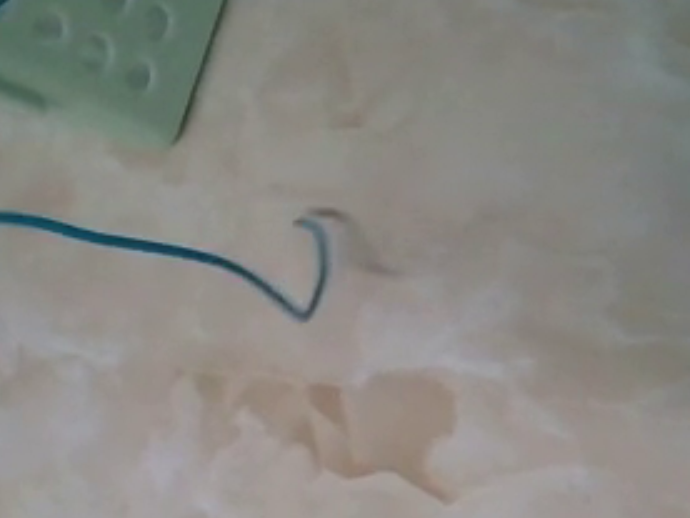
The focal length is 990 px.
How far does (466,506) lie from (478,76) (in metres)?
0.099

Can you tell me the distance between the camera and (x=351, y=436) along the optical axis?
0.228 metres

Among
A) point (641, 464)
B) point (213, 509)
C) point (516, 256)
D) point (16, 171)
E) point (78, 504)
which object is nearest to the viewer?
point (641, 464)

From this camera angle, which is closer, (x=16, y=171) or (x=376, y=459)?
(x=376, y=459)

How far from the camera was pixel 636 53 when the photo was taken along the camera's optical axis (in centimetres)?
21.2

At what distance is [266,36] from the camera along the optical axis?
271 millimetres

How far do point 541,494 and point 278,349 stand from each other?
0.077 metres

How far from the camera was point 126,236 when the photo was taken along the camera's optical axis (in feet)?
0.926

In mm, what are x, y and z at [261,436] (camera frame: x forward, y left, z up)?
(242, 20, -44)

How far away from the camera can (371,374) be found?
0.229 meters

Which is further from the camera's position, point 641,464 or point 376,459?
point 376,459

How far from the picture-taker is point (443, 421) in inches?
8.51

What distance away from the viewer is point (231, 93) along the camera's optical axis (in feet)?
0.895

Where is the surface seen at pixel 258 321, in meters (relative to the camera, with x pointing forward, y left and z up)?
(0.250, 0.021, -0.016)

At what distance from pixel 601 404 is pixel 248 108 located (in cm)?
12.6

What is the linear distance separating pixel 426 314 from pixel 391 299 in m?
0.010

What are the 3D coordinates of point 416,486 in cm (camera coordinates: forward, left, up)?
(21.6, -1.6, -5.1)

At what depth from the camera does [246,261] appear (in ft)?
0.843

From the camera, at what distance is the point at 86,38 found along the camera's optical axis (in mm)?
244

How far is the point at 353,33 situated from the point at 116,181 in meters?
0.083

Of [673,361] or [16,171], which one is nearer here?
[673,361]

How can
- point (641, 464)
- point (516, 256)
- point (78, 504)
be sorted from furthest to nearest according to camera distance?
point (78, 504)
point (516, 256)
point (641, 464)

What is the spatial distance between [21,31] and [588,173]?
0.129 meters
